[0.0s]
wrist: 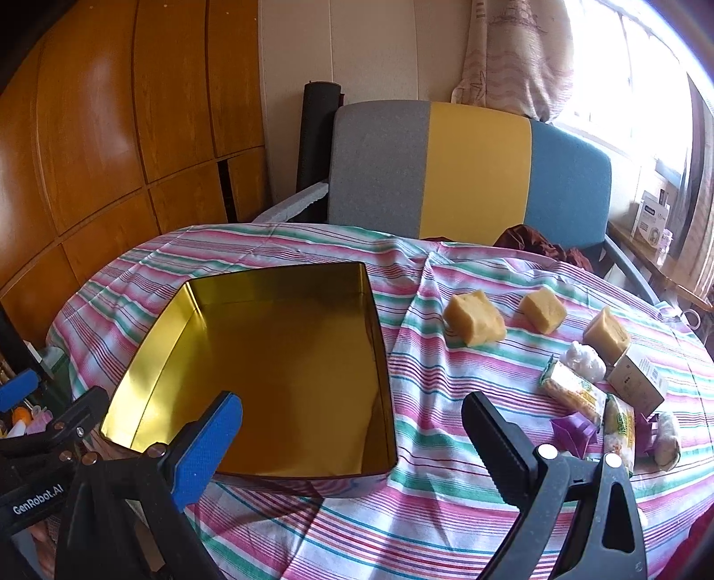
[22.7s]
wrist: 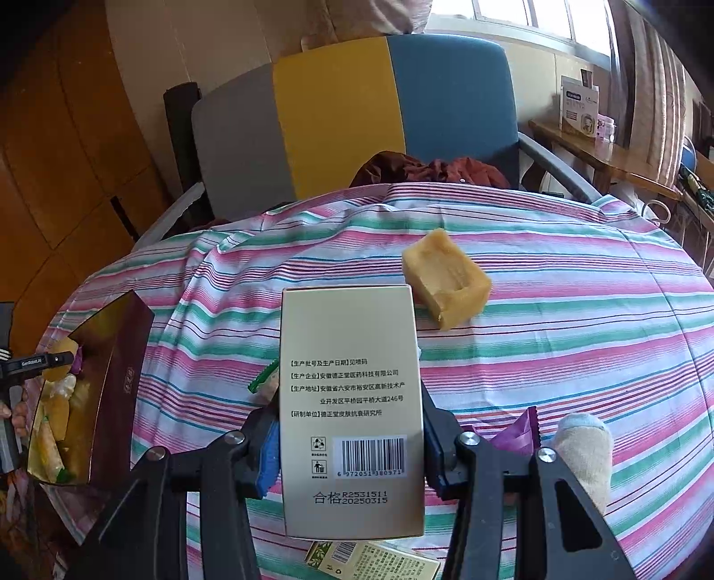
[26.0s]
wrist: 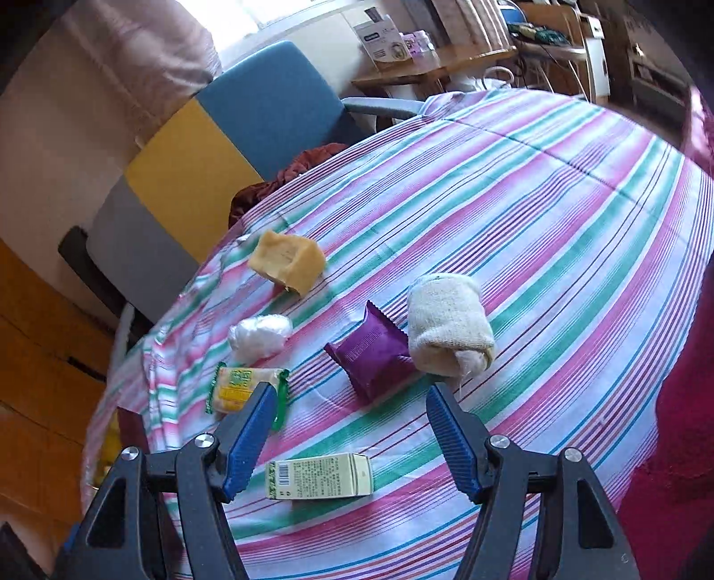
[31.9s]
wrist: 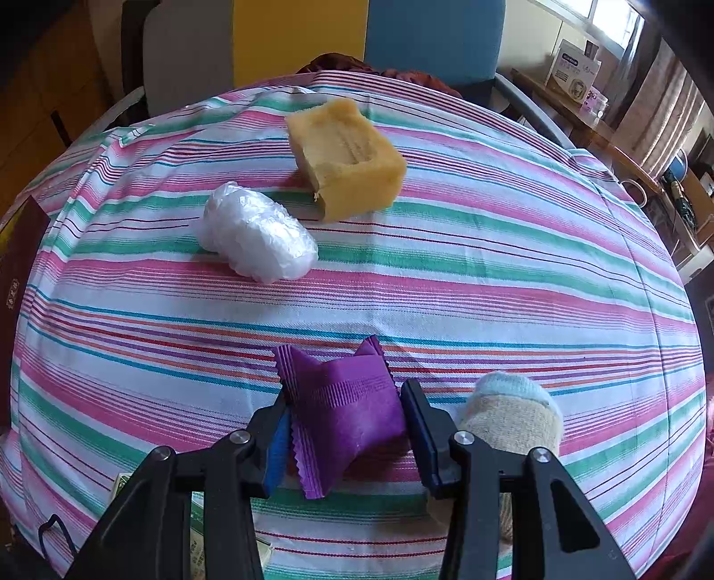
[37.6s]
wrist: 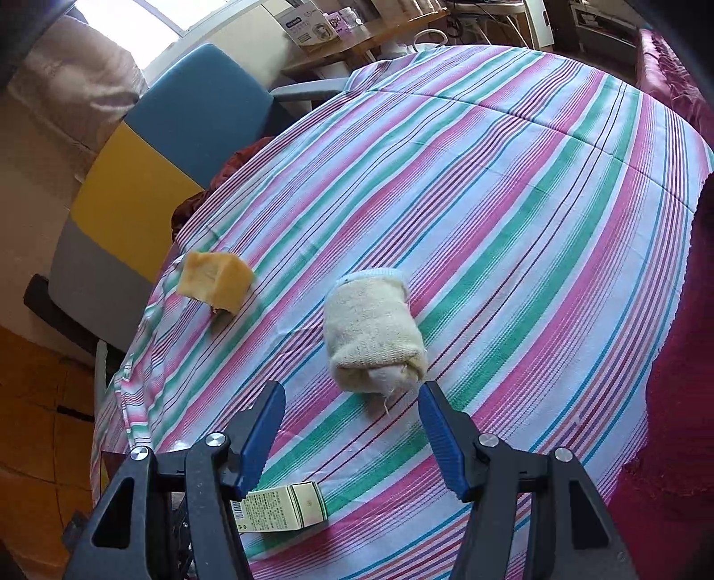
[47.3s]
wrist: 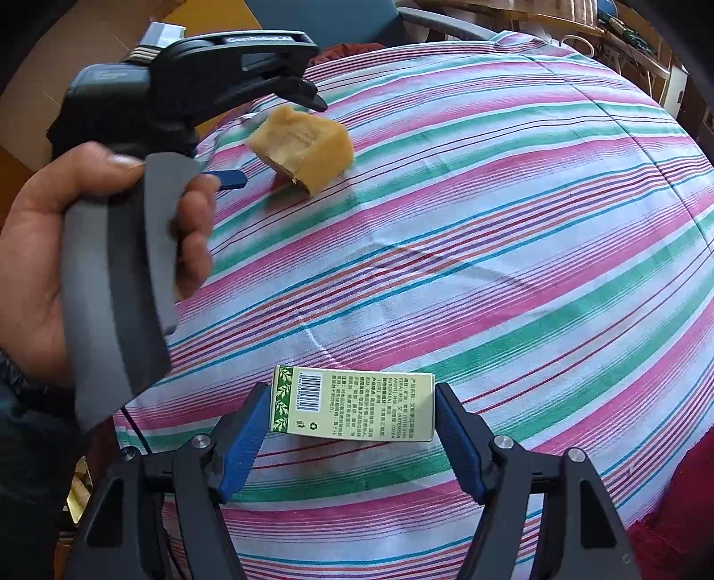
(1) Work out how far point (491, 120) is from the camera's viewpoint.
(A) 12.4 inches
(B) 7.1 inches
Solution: B
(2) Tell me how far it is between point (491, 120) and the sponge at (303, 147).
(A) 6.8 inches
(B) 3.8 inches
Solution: A
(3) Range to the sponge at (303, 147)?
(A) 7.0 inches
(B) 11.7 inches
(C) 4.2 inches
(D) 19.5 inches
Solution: A
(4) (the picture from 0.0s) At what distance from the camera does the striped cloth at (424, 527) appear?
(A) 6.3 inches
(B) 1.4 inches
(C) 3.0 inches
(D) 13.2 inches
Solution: A
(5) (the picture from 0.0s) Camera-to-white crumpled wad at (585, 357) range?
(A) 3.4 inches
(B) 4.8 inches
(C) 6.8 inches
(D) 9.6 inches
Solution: D
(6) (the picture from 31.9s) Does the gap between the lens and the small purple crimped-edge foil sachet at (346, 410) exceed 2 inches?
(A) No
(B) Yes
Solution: B
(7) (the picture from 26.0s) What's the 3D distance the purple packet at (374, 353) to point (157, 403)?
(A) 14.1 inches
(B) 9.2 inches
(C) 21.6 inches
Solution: A
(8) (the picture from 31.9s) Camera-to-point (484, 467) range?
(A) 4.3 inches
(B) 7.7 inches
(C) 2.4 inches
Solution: C
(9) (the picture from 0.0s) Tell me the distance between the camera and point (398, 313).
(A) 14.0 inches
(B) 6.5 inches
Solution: A
